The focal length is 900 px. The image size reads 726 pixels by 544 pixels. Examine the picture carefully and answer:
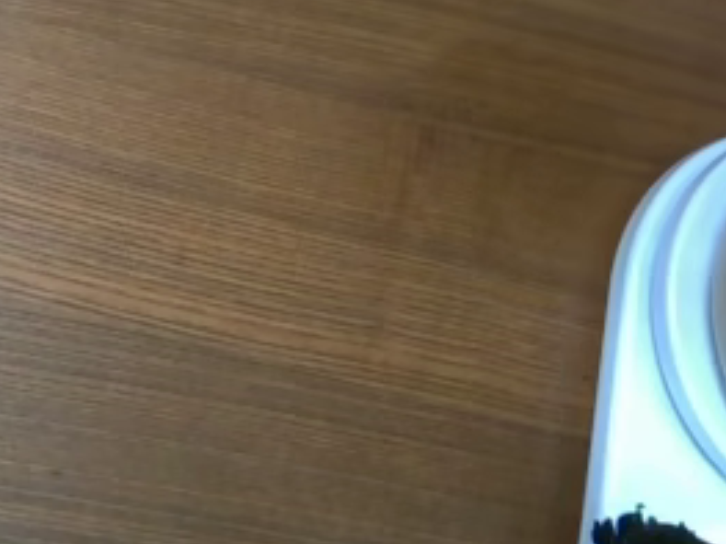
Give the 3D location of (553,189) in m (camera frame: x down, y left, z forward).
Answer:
(-0.032, -0.071, 0.360)

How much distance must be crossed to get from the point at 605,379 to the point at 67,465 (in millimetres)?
191

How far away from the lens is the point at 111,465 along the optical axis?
29.5 cm

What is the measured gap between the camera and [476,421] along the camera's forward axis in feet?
1.102

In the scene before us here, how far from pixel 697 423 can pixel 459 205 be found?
0.358 ft

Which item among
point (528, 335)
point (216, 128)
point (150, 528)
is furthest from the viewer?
point (528, 335)

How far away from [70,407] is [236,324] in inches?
2.52

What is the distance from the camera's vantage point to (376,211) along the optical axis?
33.7cm

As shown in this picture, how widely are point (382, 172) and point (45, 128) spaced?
4.91 inches

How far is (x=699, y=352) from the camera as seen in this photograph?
0.322 m

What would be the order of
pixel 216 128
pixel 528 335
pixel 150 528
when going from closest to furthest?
pixel 150 528, pixel 216 128, pixel 528 335

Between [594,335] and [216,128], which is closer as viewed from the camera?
[216,128]

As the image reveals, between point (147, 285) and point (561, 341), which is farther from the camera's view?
point (561, 341)

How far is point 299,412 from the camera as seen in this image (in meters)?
0.317

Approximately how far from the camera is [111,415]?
11.71 inches

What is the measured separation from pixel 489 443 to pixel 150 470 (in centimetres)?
12.2

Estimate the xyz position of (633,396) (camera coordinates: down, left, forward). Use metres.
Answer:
(0.043, -0.091, 0.331)

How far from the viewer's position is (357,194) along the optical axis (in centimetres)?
33.6

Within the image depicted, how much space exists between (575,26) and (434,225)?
0.342 ft

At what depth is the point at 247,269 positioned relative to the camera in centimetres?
31.9

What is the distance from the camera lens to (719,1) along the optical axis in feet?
1.300

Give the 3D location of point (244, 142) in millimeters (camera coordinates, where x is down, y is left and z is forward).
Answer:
(-48, 44, 326)

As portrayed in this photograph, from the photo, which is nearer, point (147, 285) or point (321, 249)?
point (147, 285)
